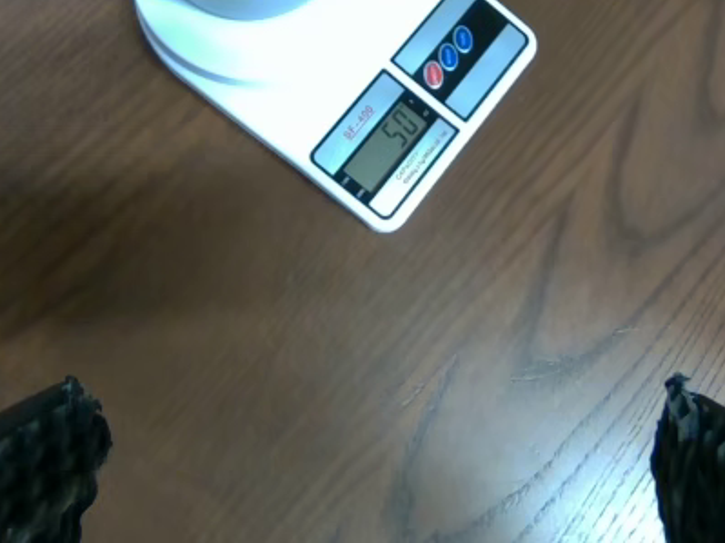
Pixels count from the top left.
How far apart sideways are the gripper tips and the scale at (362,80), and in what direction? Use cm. 1.2 left
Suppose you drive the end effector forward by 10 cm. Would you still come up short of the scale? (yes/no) Yes.
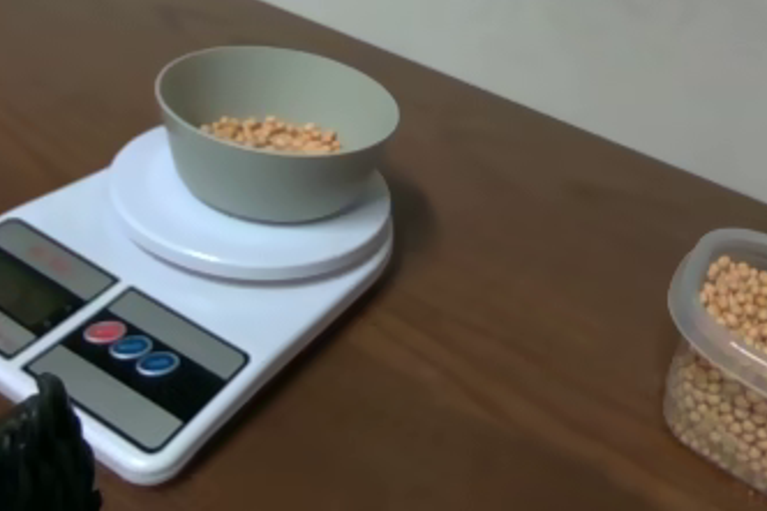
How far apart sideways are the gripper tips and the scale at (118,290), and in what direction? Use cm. 14.3 left
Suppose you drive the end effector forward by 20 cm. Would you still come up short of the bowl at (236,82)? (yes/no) Yes.
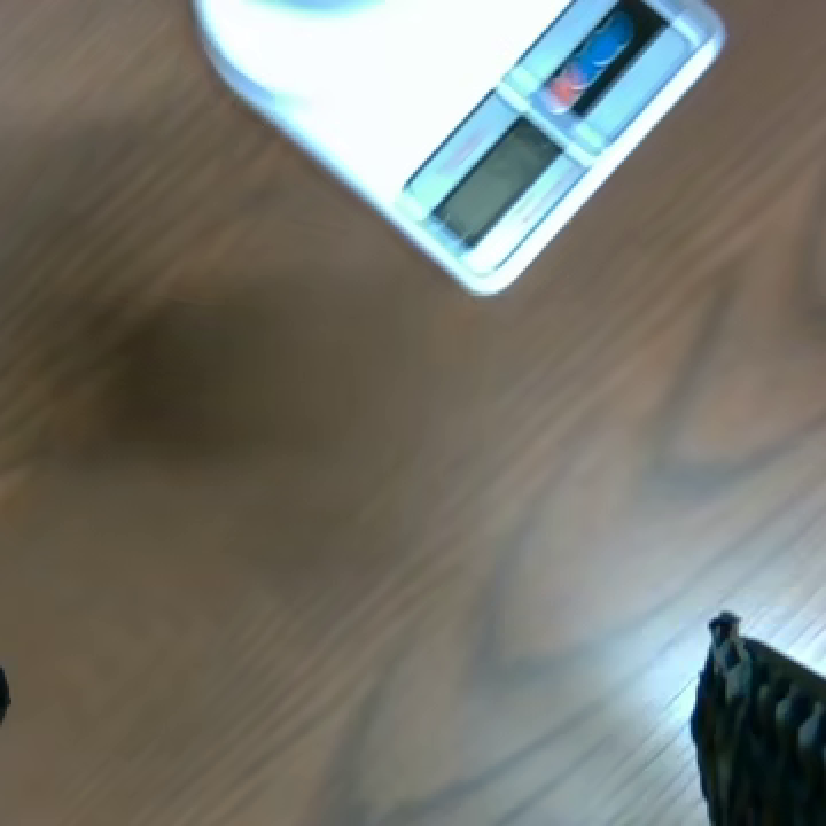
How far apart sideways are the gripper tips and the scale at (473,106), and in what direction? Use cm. 5.2 right
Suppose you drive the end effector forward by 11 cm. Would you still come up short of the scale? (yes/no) Yes.
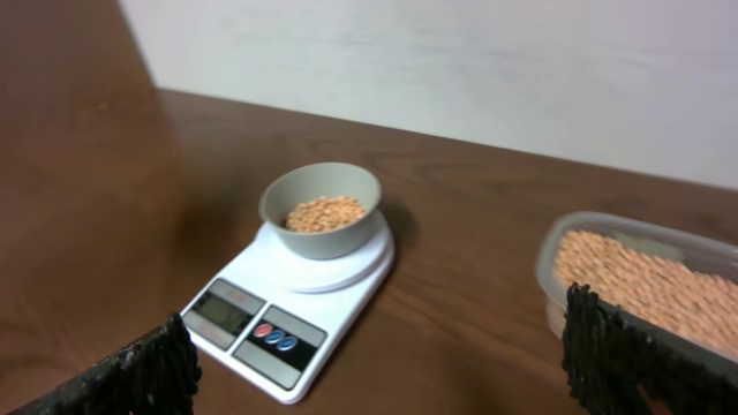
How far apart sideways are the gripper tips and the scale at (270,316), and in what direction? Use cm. 8.9 left
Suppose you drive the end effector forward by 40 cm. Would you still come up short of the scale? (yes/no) No.
